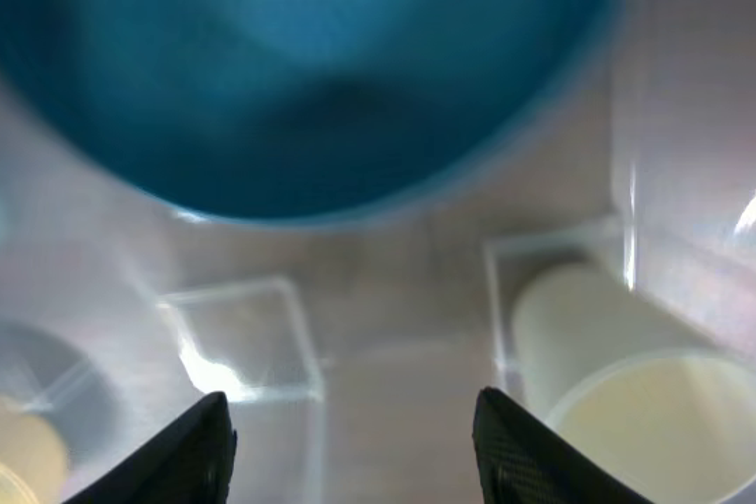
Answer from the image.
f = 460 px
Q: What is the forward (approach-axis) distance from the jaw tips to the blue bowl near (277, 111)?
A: That'd be 4.4 inches.
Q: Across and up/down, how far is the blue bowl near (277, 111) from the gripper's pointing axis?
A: Move the gripper 1.2 inches to the left and 1.7 inches up.
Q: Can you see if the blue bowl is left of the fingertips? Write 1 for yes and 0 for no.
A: 1
